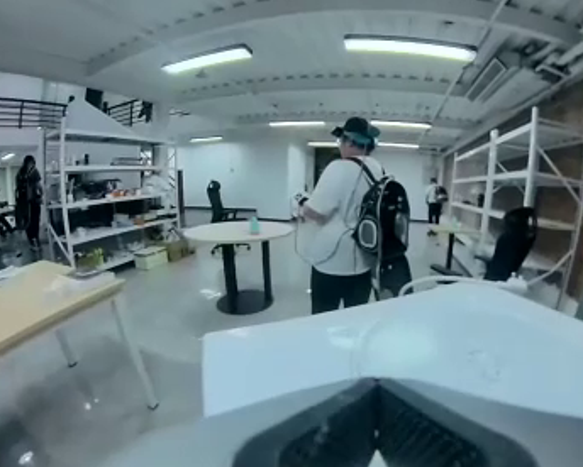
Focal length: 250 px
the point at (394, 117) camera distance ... 4406 mm.
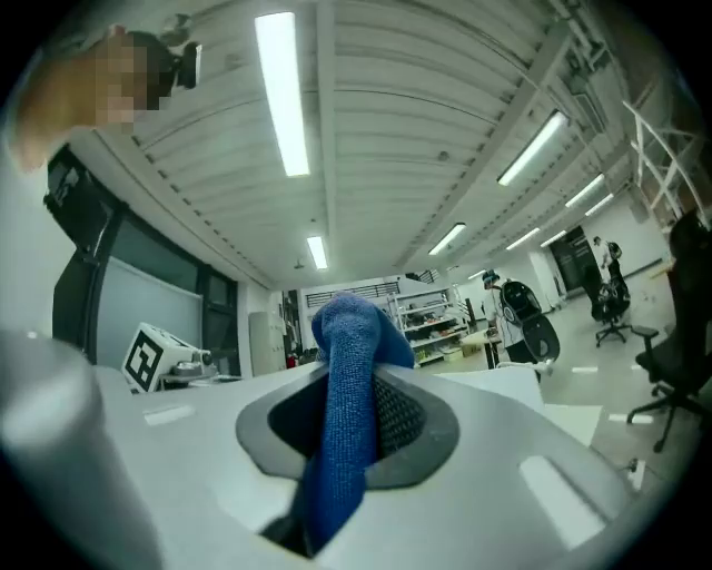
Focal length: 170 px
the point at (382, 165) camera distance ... 1674 mm.
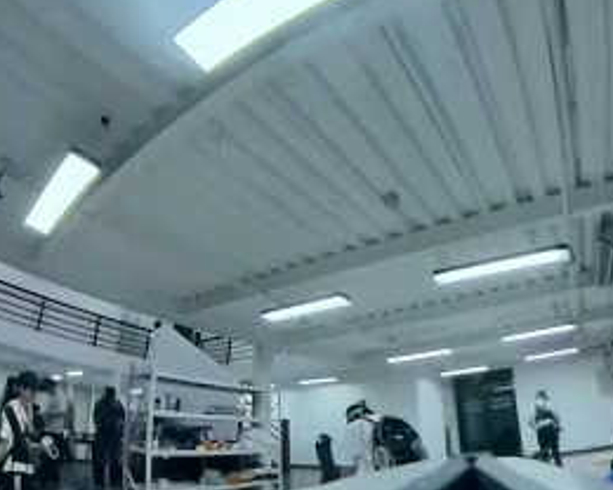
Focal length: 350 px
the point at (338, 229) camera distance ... 3068 mm.
